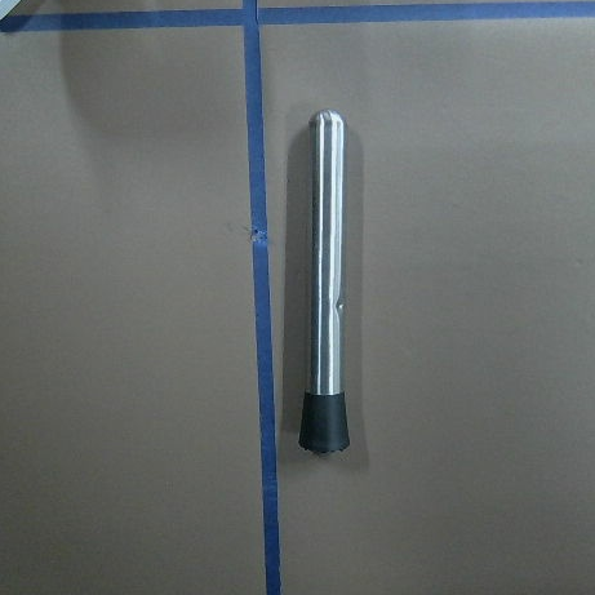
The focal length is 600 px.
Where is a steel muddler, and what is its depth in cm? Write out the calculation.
Position in the image: (328, 285)
Edge pixels: (323, 111), (323, 453)
Apparent size = 453 - 111 = 342 px
Actual size ~ 20.8 cm
Depth = focal length * actual size / apparent size = 600 * 20.8 / 342 = 36.5 cm
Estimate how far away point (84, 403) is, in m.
0.384
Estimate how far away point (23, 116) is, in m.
0.366
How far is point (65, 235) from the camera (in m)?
0.374
